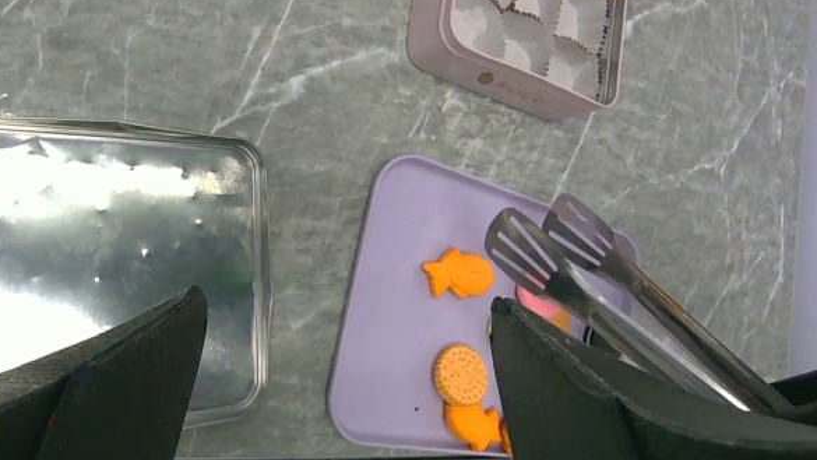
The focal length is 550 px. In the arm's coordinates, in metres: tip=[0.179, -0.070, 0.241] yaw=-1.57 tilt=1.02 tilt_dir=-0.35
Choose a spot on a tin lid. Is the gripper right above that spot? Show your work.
Tin lid: at (70, 224)
Spot straight below the gripper: (185, 282)
Error right in the image ≈ -0.067 m
Error up in the image ≈ 0.034 m
Image right, in the arm's axes = (cos(yaw), sin(yaw)) = (cos(-1.57), sin(-1.57)) = (0.001, -1.000)
Image up, in the arm's axes = (-sin(yaw), cos(yaw)) = (1.000, 0.001)
Move = error right · image right + error up · image up = -0.067 · (0.001, -1.000) + 0.034 · (1.000, 0.001) = (0.034, 0.067) m
Target = tip + move = (0.179, -0.070) + (0.034, 0.067) = (0.213, -0.003) m
Distance to move = √(0.034² + 0.067²) = 0.075 m
Lined up (within 0.02 m)? 0.075 ≥ 0.02, so no
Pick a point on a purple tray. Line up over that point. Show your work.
Purple tray: at (428, 209)
Spot straight below the gripper: (185, 282)
Error right in the image ≈ 0.184 m
Error up in the image ≈ 0.059 m
Image right, in the arm's axes = (cos(yaw), sin(yaw)) = (cos(-1.57), sin(-1.57)) = (0.001, -1.000)
Image up, in the arm's axes = (-sin(yaw), cos(yaw)) = (1.000, 0.001)
Move = error right · image right + error up · image up = 0.184 · (0.001, -1.000) + 0.059 · (1.000, 0.001) = (0.059, -0.184) m
Target = tip + move = (0.179, -0.070) + (0.059, -0.184) = (0.238, -0.254) m
Distance to move = √(0.059² + (-0.184)²) = 0.193 m
Lined up before moving (within 0.02 m)? 0.193 ≥ 0.02, so no
